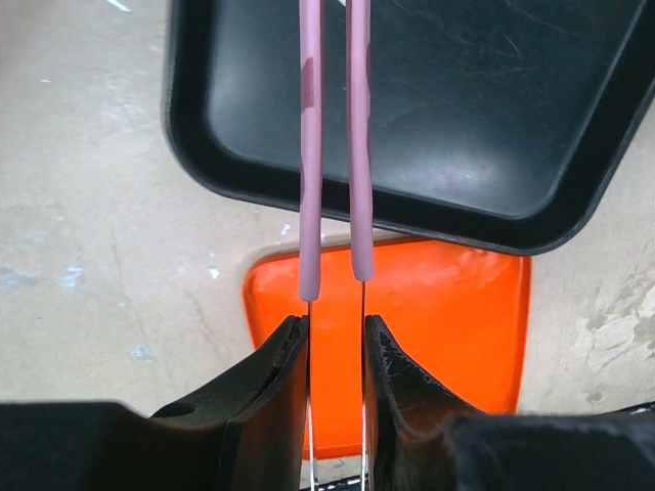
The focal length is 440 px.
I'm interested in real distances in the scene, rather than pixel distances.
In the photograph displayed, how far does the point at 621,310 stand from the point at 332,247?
0.222m

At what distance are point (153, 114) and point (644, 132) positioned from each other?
0.283m

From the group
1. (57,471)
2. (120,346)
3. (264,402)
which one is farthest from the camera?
(120,346)

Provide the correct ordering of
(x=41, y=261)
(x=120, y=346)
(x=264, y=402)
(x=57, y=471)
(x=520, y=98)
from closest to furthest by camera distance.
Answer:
(x=57, y=471) < (x=264, y=402) < (x=520, y=98) < (x=41, y=261) < (x=120, y=346)

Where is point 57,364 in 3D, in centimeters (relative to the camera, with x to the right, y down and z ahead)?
(-18.5, 8.2, 31.5)

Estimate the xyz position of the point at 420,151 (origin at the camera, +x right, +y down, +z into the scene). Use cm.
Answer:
(5.4, -5.4, 25.1)

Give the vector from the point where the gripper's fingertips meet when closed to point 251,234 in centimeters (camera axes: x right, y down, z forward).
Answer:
(-5.0, -3.3, 12.6)

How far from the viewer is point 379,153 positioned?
9.89 inches

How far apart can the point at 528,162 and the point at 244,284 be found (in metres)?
0.191

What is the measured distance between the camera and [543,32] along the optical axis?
223 mm

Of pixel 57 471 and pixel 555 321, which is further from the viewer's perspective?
pixel 555 321

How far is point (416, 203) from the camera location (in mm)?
262

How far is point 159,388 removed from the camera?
1.073ft

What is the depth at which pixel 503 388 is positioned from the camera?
1.097 feet

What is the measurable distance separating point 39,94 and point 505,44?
0.796ft

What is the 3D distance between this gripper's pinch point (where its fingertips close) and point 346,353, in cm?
17.4

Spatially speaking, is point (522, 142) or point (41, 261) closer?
point (522, 142)

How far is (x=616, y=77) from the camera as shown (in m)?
0.230

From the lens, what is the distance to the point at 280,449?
0.087 metres

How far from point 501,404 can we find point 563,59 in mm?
256

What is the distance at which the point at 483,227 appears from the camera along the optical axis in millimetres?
263

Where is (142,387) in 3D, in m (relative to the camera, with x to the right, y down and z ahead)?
(-0.133, 0.103, 0.327)

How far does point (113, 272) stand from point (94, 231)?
0.028 metres

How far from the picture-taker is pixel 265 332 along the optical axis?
0.302 metres

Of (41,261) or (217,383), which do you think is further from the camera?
(41,261)

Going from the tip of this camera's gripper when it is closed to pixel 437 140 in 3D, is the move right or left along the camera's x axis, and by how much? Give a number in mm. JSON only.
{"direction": "right", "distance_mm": 60}

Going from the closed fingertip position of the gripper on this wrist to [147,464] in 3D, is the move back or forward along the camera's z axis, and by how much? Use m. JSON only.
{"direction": "back", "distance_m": 0.108}
